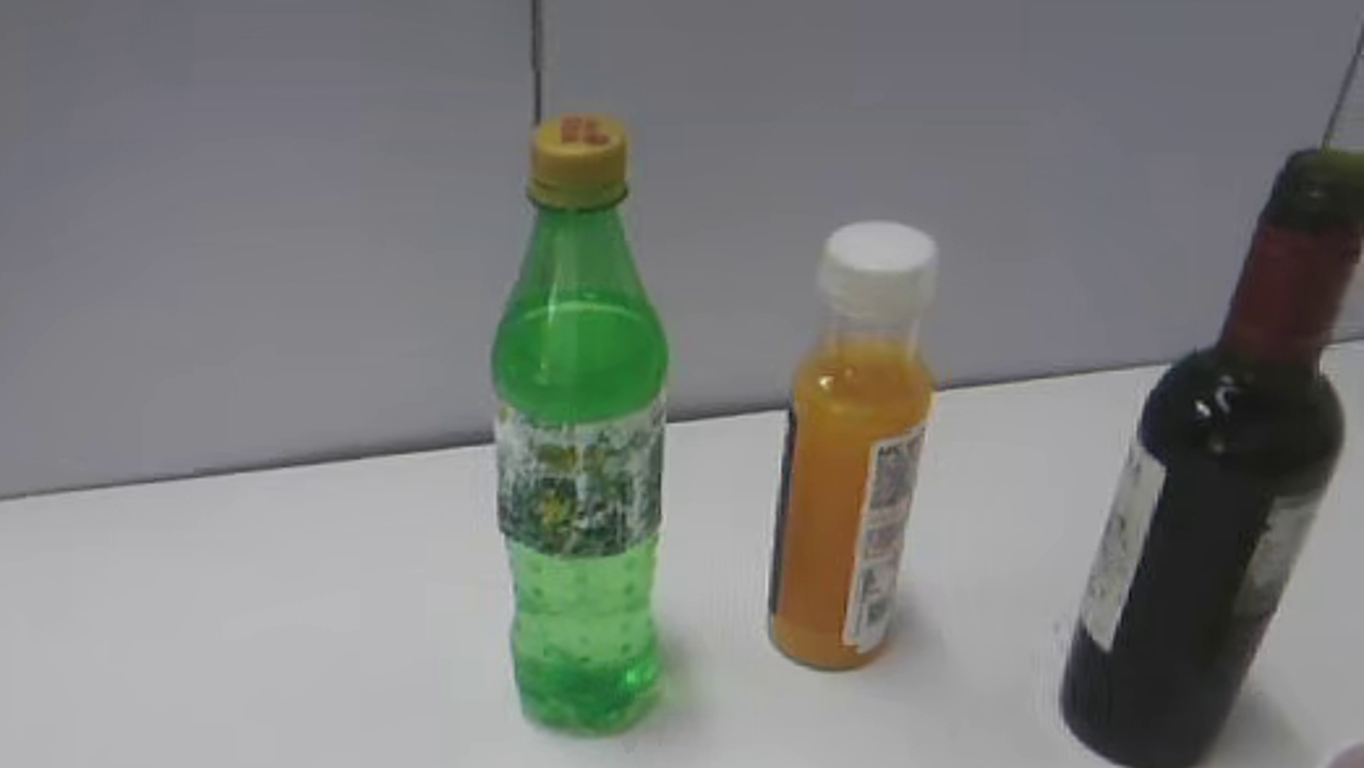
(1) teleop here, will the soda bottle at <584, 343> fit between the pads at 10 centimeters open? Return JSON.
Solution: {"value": true}
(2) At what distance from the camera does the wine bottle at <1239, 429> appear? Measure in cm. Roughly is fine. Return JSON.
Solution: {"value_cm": 38}
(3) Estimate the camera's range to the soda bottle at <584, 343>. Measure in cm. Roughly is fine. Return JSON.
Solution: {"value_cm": 38}
